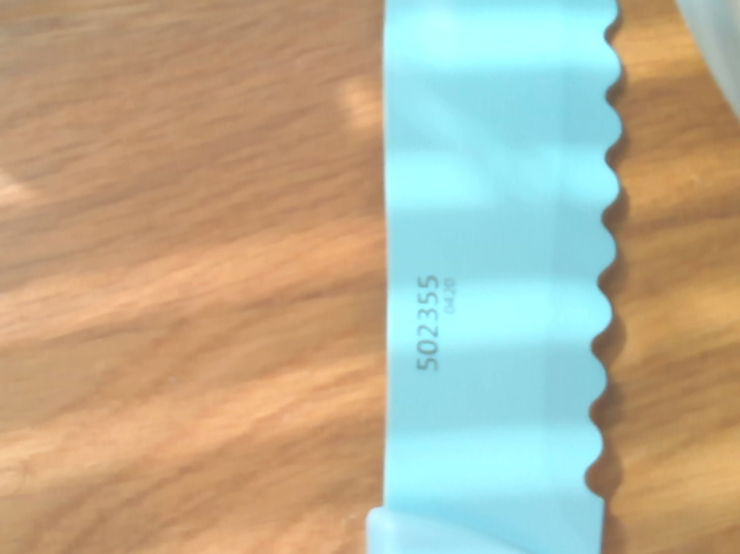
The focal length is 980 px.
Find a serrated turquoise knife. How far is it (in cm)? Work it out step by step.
Location: (500, 62)
Endpoints: (389, 277), (596, 284)
Size in the image = √((596 − 389)² + (284 − 277)²) = 207 px
Actual size ≈ 3.2 cm
Distance from the camera = focal length × actual size ÷ size in the image = 980 × 3.2 ÷ 207 = 15.1 cm
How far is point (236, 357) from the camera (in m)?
0.154
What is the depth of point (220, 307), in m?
0.155
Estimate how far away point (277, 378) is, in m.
0.154
